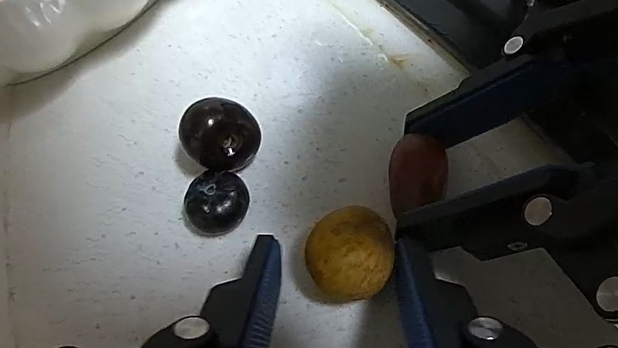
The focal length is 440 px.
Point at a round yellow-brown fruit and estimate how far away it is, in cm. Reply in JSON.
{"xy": [347, 250], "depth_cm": 10.8}
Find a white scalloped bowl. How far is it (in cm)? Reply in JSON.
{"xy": [21, 36], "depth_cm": 15.1}
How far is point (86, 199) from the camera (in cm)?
15.4
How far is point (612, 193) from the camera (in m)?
0.076
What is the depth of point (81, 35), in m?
0.185
